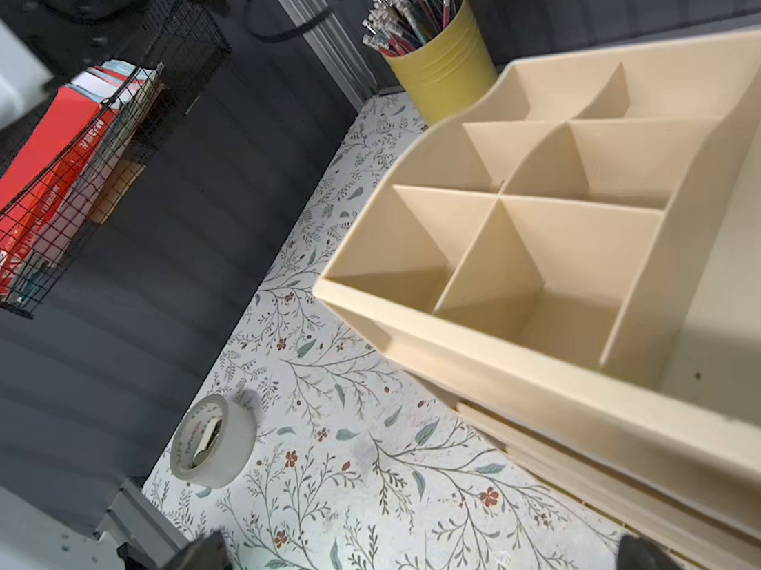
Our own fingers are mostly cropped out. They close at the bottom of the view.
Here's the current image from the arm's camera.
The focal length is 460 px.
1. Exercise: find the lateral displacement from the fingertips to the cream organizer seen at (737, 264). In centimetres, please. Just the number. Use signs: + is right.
11.1
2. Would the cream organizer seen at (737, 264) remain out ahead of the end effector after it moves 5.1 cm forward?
Yes.
